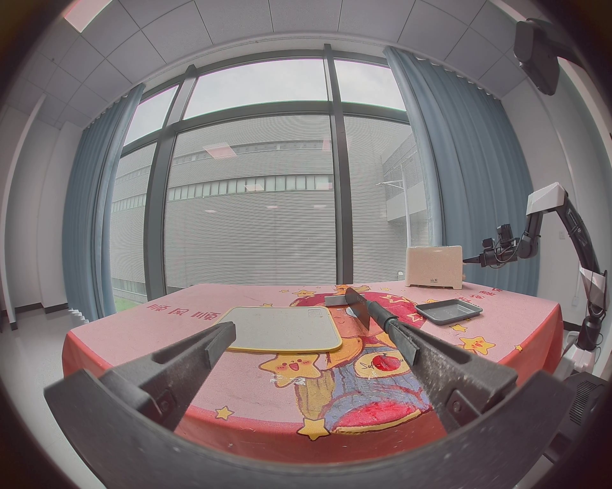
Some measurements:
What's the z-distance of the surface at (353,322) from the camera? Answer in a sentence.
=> In camera coordinates, the surface at (353,322) has a depth of 33.0 centimeters.
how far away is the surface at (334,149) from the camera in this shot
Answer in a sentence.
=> The distance between the camera and the surface at (334,149) comes out to 104.8 centimeters.
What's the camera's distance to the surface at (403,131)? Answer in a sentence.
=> The scene depth at the surface at (403,131) is 108.9 centimeters.
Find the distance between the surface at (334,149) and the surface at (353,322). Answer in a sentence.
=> The surface at (353,322) lies at a distance from the surface at (334,149) of about 108.6 centimeters.
